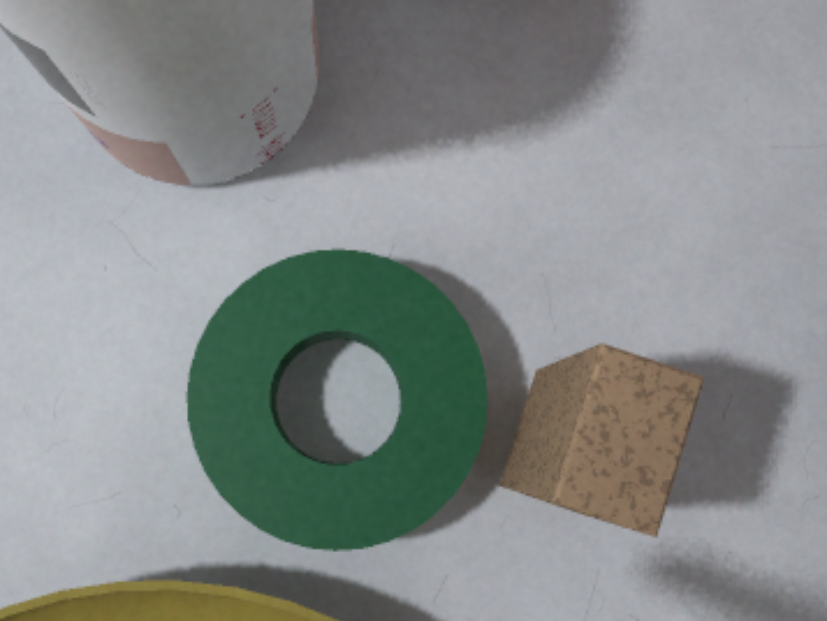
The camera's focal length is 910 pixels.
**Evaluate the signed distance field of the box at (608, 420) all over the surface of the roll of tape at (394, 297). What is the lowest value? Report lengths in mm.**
10 mm

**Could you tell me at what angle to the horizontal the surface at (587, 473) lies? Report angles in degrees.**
0 degrees

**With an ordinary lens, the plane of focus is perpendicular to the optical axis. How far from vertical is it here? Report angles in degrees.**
81 degrees

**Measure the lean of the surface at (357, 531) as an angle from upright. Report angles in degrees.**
90 degrees

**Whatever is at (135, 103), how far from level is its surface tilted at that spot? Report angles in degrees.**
90 degrees

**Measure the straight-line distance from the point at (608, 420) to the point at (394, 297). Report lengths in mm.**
66 mm

